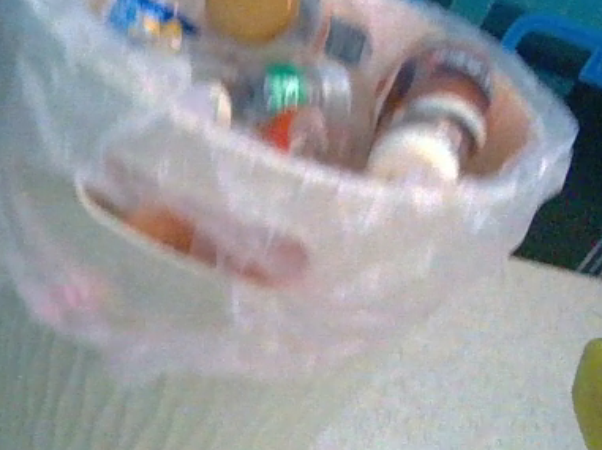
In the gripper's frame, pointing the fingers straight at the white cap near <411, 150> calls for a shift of 1.9 inches right and 1.1 inches down.
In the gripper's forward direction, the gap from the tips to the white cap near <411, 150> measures 4.9 inches.
